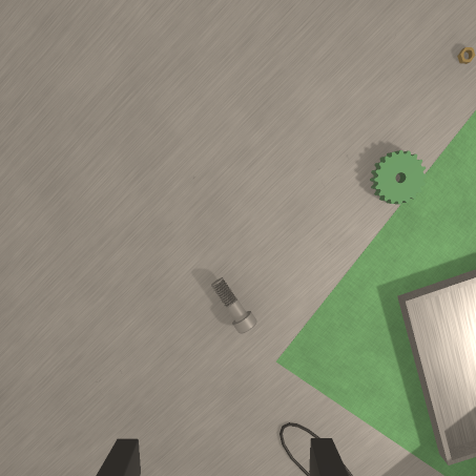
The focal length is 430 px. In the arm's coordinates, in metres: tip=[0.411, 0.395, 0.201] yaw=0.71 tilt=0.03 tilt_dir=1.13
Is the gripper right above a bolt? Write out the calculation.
Bolt: pixel (234, 307)
Going straight down, the gripper lands at: (227, 291)
Gap right in the picture ~ 0.008 m
Gap up in the picture ~ -0.016 m
Picture right, in the arm's axes = (cos(yaw), sin(yaw)) = (cos(0.71), sin(0.71)) = (0.758, 0.652)
Picture up, in the arm's axes = (-sin(yaw), cos(yaw)) = (-0.652, 0.758)
Move = gap right * picture right + gap up * picture up = 0.008 * (0.758, 0.652) + (-0.016) * (-0.652, 0.758) = (0.016, -0.007) m
Goal = tip + move = (0.411, 0.395) + (0.016, -0.007) = (0.427, 0.388) m
Distance to move = sqrt(0.016**2 + (-0.007)**2) = 0.017 m
Lined up (within 0.02 m)? 0.017 < 0.02, so yes
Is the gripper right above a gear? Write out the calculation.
Gear: pixel (407, 173)
Going straight down, the gripper lands at: (227, 291)
Gap right in the picture ~ 0.184 m
Gap up in the picture ~ 0.122 m
Picture right, in the arm's axes = (cos(yaw), sin(yaw)) = (cos(0.71), sin(0.71)) = (0.758, 0.652)
Picture up, in the arm's axes = (-sin(yaw), cos(yaw)) = (-0.652, 0.758)
Move = gap right * picture right + gap up * picture up = 0.184 * (0.758, 0.652) + 0.122 * (-0.652, 0.758) = (0.060, 0.212) m
Goal = tip + move = (0.411, 0.395) + (0.060, 0.212) = (0.471, 0.607) m
Distance to move = sqrt(0.060**2 + 0.212**2) = 0.220 m
Lined up (within 0.02 m)? 0.220 >= 0.02, so no
